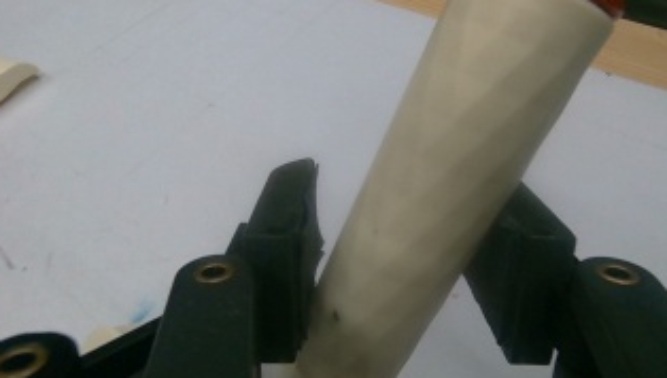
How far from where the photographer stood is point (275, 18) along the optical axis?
351mm

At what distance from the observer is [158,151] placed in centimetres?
27.4

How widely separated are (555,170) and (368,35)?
0.16 meters

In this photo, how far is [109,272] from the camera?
0.23 meters

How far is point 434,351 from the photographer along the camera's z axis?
0.617 feet

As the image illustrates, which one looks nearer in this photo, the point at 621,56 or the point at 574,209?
the point at 574,209

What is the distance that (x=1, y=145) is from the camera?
0.948 ft

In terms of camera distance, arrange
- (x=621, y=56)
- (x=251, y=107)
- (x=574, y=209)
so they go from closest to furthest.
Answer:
1. (x=574, y=209)
2. (x=251, y=107)
3. (x=621, y=56)

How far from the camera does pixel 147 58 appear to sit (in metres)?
0.33

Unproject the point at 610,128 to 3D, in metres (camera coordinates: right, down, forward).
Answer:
(0.157, -0.034, 0.253)

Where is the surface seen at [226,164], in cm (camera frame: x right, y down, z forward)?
(-6.0, -1.4, 26.3)

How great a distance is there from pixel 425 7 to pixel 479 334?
279 mm

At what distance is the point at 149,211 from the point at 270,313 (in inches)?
7.51

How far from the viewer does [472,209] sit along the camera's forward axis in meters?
0.07

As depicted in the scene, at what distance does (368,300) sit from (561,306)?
3.2 centimetres

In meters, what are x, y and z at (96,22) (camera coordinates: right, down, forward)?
(-0.186, -0.132, 0.368)

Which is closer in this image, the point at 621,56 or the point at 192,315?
the point at 192,315

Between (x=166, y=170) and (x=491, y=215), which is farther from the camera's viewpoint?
(x=166, y=170)

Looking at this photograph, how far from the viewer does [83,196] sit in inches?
10.13

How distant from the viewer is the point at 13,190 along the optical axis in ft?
0.87

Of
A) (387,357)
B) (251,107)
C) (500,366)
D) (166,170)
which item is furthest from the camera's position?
(251,107)

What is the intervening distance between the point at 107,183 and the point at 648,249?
0.915 ft
